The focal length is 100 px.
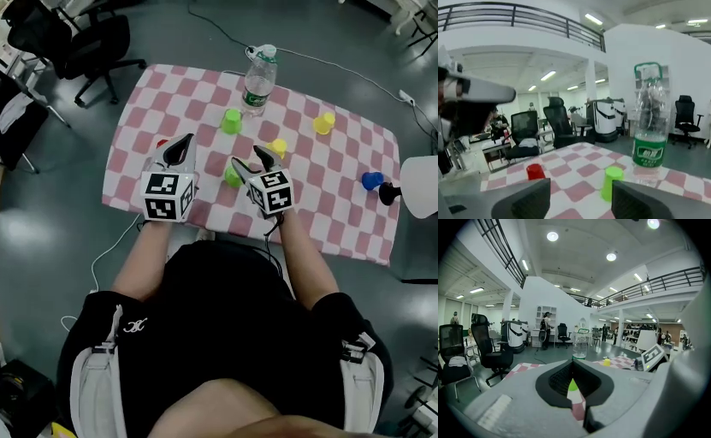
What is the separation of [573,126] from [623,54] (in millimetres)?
2806

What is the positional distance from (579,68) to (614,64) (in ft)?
4.488

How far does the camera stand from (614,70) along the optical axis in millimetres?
3403

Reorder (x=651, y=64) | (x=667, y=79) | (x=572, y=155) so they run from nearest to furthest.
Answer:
(x=651, y=64) < (x=572, y=155) < (x=667, y=79)

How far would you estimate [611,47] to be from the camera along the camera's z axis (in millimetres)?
3406

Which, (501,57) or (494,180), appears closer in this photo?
(494,180)

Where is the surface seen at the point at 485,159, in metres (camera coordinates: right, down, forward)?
(-1.793, 0.894, 1.581)

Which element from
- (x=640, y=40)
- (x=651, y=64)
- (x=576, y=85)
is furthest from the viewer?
(x=576, y=85)

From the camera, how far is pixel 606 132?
243.8cm

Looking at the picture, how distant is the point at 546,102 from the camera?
6.065 meters

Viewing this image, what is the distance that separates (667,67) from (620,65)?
144.2 centimetres

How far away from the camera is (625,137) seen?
2.564 meters

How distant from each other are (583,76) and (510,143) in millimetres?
4558

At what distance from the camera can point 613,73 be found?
346.5 centimetres

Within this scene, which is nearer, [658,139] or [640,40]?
[658,139]

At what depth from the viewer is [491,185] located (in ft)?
0.910

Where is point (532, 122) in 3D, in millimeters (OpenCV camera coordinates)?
(-717, 197, 1730)

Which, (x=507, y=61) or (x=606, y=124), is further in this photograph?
(x=507, y=61)

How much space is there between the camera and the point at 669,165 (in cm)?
112.9

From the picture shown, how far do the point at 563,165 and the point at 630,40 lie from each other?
3.855 meters

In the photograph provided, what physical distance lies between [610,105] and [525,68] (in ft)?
10.323

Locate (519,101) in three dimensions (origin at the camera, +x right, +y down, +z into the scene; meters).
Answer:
(-3.068, -0.498, 5.623)

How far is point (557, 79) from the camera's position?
218.23 inches
